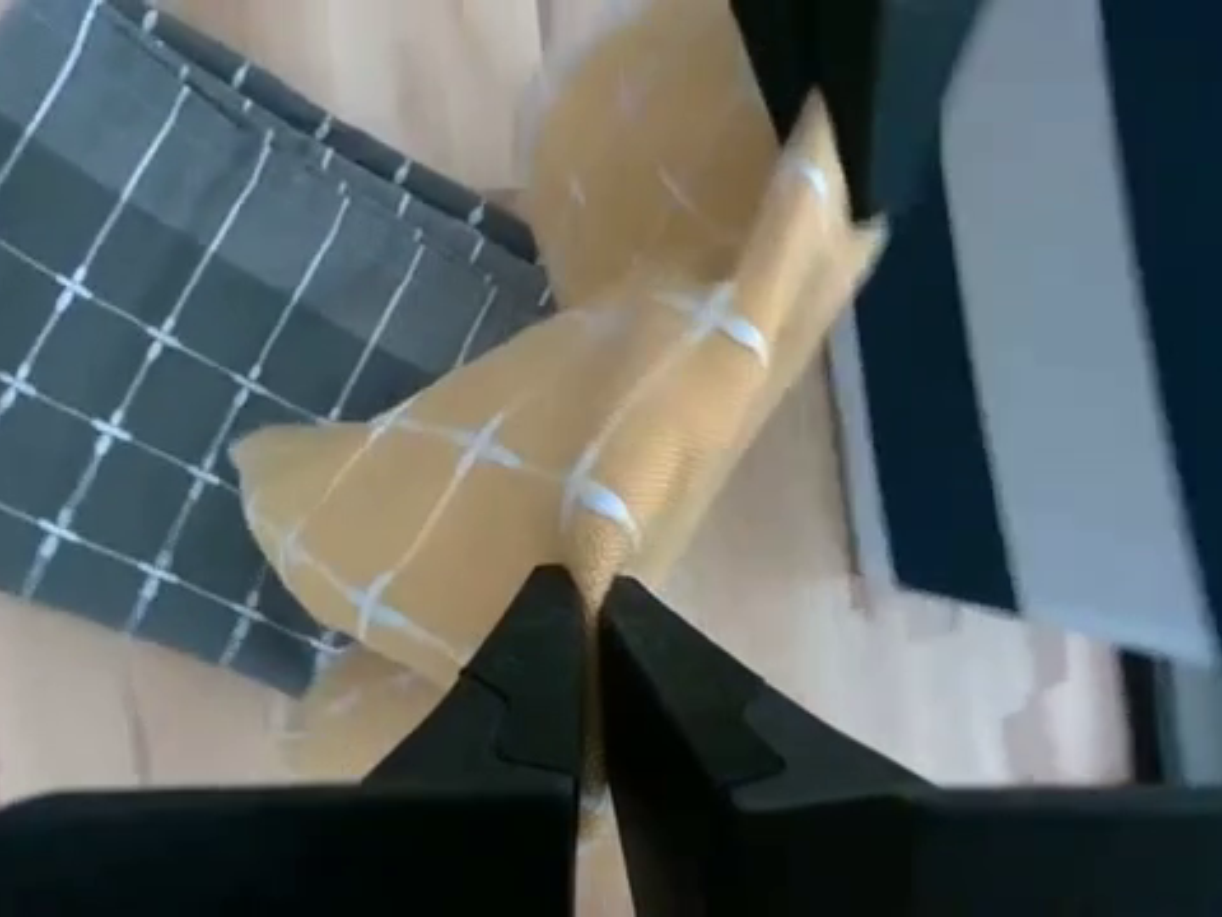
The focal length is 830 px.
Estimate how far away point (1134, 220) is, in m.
0.250
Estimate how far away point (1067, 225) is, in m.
0.271
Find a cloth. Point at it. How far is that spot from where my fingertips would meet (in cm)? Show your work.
Where the fingertips would meet: at (586, 603), depth: about 10.9 cm
Cloth: at (161, 268), depth: about 27.6 cm
Ahead = object depth - fingertip depth = 27.6 - 10.9 = 16.7 cm
Right of the fingertips: about -12.7 cm
Down from the fingertips: about -8.4 cm
Straight-line distance = sqrt(ahead^2 + right^2 + down^2) = sqrt(16.7^2 + (-12.7)^2 + (-8.4)^2) = 22.6 cm
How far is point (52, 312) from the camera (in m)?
0.261
